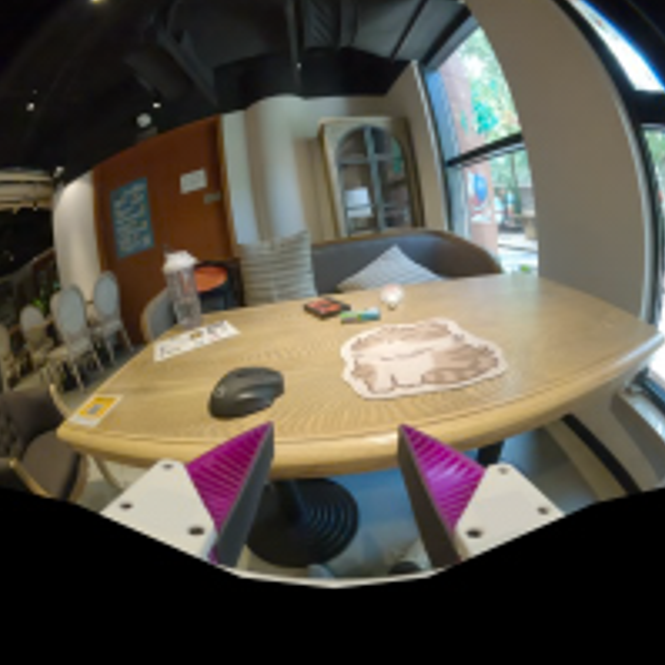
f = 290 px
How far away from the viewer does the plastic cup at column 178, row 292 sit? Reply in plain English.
734 mm, roughly.
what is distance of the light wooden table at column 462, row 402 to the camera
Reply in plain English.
315 mm or so.
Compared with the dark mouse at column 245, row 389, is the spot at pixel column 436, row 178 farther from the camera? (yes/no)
yes
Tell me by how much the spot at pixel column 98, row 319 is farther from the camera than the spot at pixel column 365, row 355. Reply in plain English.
by 2018 mm
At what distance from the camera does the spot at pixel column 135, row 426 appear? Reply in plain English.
It's about 349 mm away.
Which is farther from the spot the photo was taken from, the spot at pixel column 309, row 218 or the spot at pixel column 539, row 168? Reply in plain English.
The spot at pixel column 309, row 218 is the more distant one.
